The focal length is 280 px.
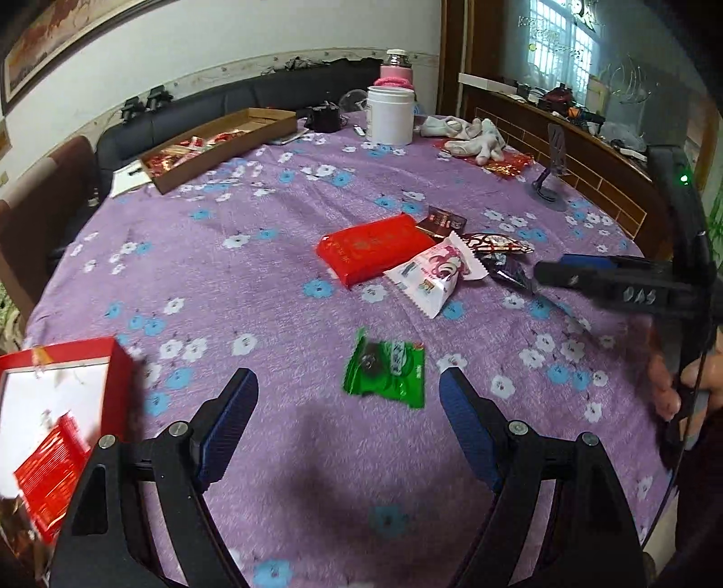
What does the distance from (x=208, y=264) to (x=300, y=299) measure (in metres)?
0.106

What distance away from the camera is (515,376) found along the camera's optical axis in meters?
0.165

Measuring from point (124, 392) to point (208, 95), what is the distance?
1.518m

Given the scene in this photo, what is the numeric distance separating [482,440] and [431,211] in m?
0.262

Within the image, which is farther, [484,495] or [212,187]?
[212,187]

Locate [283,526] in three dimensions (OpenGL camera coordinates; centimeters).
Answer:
(-3.5, -12.2, -10.8)

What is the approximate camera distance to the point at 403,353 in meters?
0.170

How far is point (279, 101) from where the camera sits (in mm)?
1133

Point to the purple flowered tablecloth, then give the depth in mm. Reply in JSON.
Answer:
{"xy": [253, 281], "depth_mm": 226}

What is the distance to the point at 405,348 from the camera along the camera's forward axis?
17.2 centimetres

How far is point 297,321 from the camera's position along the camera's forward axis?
0.200m

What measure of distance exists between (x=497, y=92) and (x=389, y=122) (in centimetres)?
102.1

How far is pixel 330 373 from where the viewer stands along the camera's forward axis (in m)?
0.174

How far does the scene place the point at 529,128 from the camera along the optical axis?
0.793m

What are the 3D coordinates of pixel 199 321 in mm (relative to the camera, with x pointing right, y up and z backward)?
(-118, -19, -199)

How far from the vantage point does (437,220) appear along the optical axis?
25.6 centimetres

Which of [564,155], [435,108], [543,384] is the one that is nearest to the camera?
[543,384]

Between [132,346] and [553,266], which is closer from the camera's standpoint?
[553,266]
